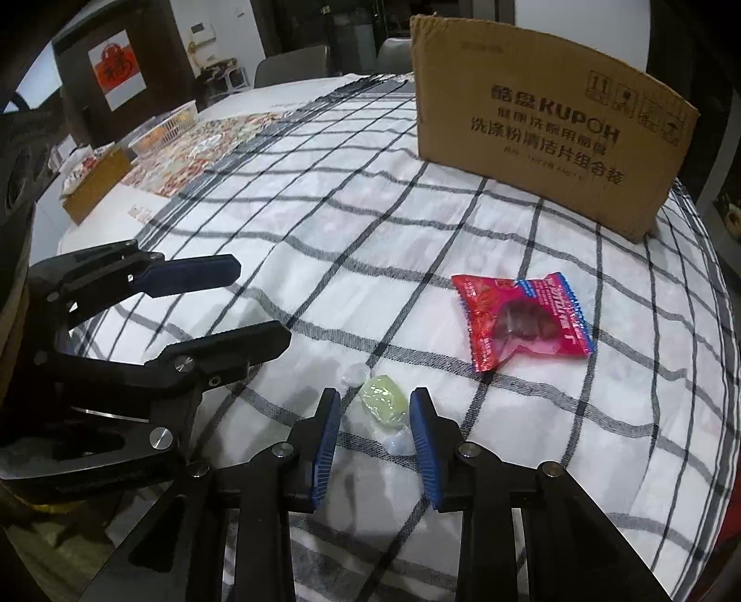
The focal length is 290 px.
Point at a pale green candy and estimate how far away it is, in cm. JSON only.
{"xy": [382, 396], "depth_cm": 13.6}
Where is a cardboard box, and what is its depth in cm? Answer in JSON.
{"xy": [541, 114], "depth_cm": 14.4}
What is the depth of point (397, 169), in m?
0.247
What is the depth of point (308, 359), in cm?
15.8
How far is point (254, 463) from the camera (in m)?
0.071
